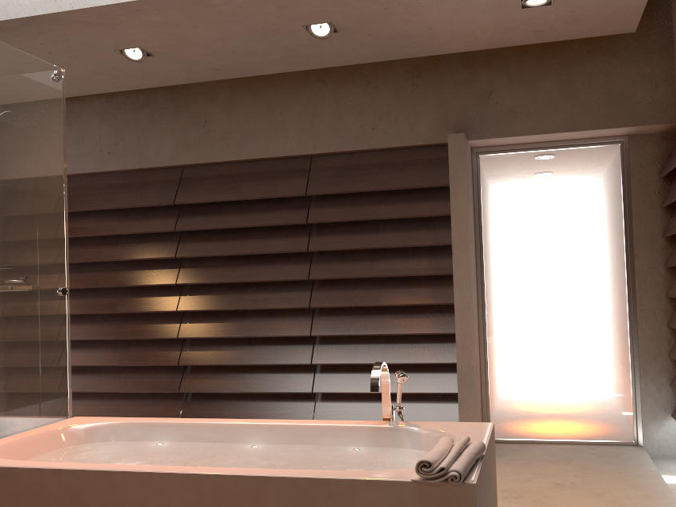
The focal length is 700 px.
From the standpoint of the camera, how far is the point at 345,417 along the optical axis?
182 inches

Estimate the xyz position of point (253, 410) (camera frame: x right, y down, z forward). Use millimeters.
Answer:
(-578, 1077, 4828)

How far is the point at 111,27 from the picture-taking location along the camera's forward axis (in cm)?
378

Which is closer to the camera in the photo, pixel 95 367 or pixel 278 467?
pixel 278 467

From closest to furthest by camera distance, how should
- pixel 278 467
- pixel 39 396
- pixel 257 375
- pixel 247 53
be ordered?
pixel 278 467 → pixel 39 396 → pixel 247 53 → pixel 257 375

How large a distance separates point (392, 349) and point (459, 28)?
2.03m

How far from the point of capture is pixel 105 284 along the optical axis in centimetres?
515

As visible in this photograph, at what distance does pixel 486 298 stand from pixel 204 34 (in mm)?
2456

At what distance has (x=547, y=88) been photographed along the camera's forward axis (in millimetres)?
4414

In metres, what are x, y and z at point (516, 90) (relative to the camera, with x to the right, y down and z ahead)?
(1.14, -1.04, 4.46)

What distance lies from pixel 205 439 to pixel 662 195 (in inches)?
126

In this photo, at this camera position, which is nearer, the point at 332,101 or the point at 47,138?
the point at 47,138

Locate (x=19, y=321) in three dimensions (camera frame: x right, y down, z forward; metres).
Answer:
(-1.40, 0.30, 3.13)

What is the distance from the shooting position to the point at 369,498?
211 centimetres

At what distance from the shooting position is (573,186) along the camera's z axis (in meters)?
4.62

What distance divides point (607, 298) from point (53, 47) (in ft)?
12.2

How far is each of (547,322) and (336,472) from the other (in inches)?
111

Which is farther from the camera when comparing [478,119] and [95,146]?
[95,146]

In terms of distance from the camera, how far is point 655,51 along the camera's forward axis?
13.9ft

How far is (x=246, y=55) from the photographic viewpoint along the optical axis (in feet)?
14.1

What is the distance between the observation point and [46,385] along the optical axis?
3277 millimetres

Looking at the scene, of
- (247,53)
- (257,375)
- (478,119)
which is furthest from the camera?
(257,375)

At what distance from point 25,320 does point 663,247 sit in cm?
370
